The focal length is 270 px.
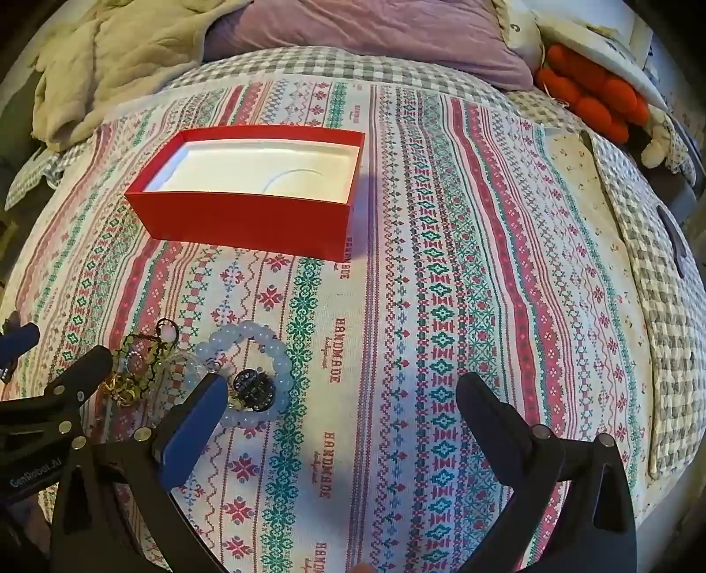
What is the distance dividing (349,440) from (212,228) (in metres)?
0.173

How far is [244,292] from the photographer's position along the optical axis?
18.2cm

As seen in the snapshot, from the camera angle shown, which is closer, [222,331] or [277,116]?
[222,331]

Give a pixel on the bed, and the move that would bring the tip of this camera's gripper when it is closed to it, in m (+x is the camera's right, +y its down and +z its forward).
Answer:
[485, 264], offset (0.115, -0.064, 0.075)

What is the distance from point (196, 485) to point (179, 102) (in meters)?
0.494

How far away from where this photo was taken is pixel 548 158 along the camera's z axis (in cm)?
29.0

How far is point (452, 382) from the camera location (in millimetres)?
161

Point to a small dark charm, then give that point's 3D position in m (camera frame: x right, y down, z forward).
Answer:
(253, 384), at (-0.054, 0.051, 0.149)

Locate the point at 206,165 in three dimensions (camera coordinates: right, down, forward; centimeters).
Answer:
(-12.0, -11.3, 19.1)

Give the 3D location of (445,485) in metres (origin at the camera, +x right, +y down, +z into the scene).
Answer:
(0.060, 0.114, 0.129)

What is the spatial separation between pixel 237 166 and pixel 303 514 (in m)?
0.252

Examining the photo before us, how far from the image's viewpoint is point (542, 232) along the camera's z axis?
0.227 metres

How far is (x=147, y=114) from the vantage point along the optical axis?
0.930 ft

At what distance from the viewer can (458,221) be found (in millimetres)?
223

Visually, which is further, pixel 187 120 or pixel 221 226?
pixel 187 120

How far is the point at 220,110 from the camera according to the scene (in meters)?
0.283

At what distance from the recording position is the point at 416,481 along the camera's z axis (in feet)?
0.430

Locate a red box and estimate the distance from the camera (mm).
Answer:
[247,216], 166 mm

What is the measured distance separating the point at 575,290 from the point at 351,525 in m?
0.275

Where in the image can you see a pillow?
(374, 40)

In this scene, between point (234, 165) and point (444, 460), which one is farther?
point (234, 165)

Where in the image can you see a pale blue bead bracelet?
(264, 347)
